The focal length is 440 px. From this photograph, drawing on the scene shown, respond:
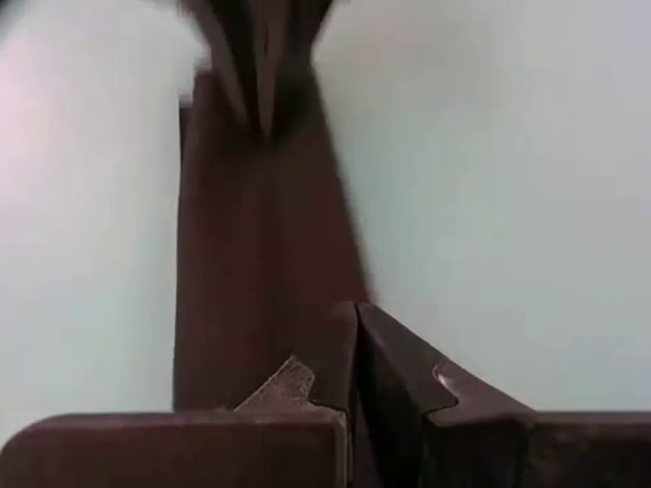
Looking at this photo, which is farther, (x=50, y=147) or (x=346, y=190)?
(x=50, y=147)

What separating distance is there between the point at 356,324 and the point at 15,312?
0.18 m

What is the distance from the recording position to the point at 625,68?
0.677ft

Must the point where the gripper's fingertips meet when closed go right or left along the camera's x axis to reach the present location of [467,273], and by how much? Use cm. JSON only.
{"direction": "right", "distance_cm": 4.6}

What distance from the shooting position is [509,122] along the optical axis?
20.2cm

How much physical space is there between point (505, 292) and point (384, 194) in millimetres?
64

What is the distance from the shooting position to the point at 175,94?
0.26 m

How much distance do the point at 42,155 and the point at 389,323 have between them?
0.828 feet

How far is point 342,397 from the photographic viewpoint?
0.06 metres

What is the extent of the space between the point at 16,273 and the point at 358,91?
19.4 centimetres

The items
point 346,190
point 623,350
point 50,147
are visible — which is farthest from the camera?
point 50,147

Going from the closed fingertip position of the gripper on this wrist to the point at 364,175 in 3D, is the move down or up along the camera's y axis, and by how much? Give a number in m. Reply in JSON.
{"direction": "up", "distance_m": 0.051}

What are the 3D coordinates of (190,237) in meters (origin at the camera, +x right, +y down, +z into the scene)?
(-0.059, -0.003, 0.189)

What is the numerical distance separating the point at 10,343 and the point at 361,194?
0.550 ft

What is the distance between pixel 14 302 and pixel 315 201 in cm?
14.8

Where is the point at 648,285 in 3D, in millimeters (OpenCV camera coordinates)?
(110, 14, 152)

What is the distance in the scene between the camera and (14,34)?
0.34m

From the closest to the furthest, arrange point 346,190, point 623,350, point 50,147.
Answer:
point 623,350, point 346,190, point 50,147

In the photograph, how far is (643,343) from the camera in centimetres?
14.2

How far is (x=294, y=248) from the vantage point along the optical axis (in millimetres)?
175

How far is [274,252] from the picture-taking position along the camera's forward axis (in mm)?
176

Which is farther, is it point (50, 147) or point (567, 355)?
point (50, 147)

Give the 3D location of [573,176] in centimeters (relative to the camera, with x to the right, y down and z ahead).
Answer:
(10.1, -2.7, 18.1)

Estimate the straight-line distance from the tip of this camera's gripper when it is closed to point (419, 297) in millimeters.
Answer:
61

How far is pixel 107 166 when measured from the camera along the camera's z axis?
23.8 centimetres

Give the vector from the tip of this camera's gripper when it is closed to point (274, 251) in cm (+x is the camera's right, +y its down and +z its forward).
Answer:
(-2.7, -1.7, 6.6)
